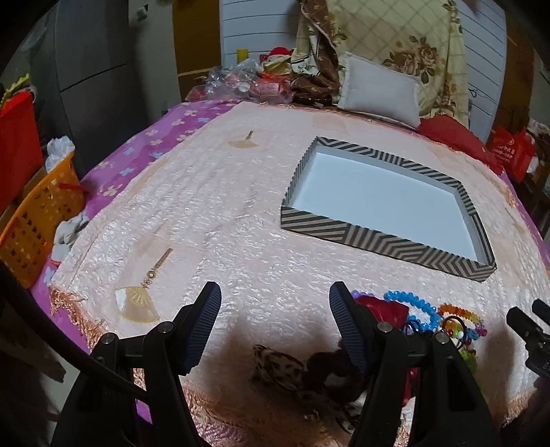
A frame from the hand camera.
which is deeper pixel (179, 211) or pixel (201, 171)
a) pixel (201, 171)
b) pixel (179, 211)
a
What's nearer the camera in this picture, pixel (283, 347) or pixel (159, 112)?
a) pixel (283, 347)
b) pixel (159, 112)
a
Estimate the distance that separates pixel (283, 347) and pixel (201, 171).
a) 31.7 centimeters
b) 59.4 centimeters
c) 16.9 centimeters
a
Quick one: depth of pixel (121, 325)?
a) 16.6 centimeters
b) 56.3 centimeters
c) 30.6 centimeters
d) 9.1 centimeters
a
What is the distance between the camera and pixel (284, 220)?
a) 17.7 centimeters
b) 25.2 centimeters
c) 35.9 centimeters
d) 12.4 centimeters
b
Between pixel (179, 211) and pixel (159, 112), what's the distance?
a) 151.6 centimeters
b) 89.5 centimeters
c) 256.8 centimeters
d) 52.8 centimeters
a
